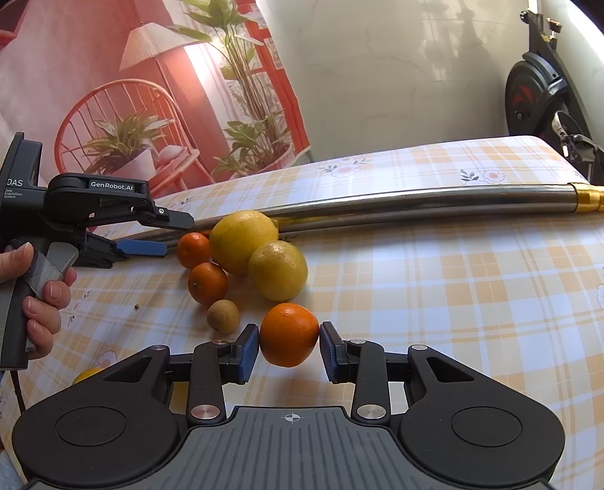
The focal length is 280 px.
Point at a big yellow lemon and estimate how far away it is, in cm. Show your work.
Location: (244, 241)
Edge pixels: (217, 264), (263, 214)
Size in pixels = sqrt((263 - 217)^2 + (264 - 214)^2) = 68 px
Actual size: about 6.0 cm
Depth = focal length * actual size / size in pixels = 280 * 6.0 / 68 = 24.7 cm
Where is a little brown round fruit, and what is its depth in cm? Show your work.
Location: (223, 316)
Edge pixels: (215, 330), (234, 302)
Size in pixels = sqrt((234 - 215)^2 + (330 - 302)^2) = 34 px
Actual size: about 2.7 cm
Depth = focal length * actual size / size in pixels = 280 * 2.7 / 34 = 22.2 cm
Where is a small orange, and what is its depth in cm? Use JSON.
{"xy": [208, 283], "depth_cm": 23.4}
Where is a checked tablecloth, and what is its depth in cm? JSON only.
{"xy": [453, 302], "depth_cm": 17.4}
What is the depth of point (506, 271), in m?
0.170
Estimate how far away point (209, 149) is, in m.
0.860
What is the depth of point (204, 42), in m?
0.679
